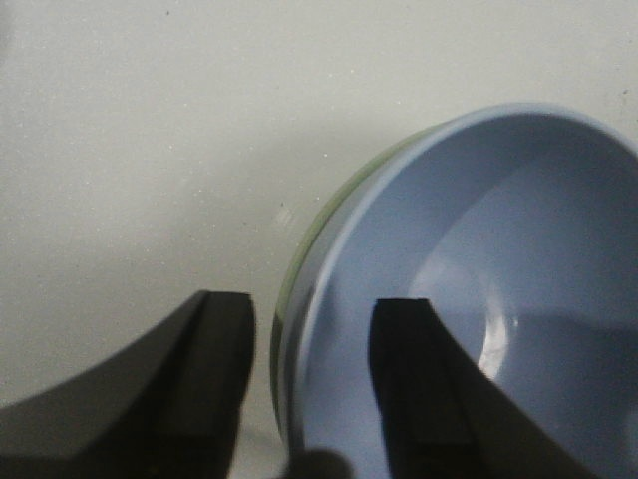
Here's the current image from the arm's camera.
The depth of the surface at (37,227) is 17 cm.
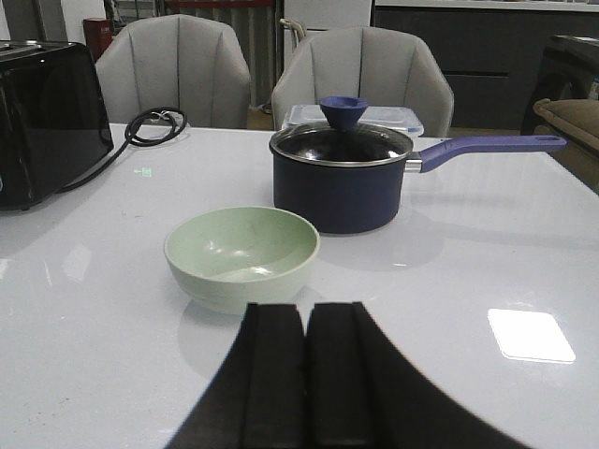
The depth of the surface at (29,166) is 56 cm.
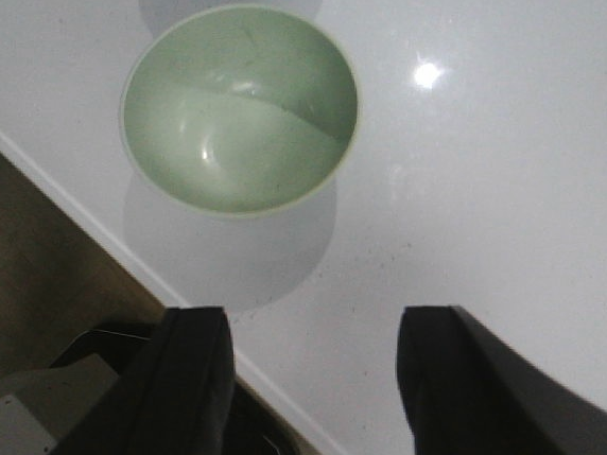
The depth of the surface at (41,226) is 117 cm.
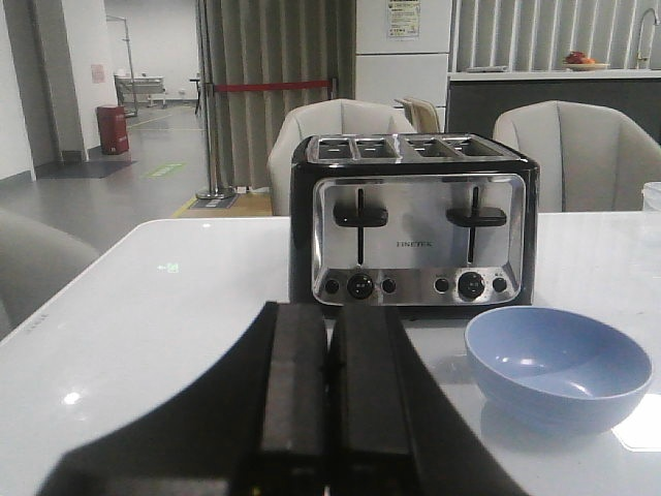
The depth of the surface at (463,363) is 47 cm.
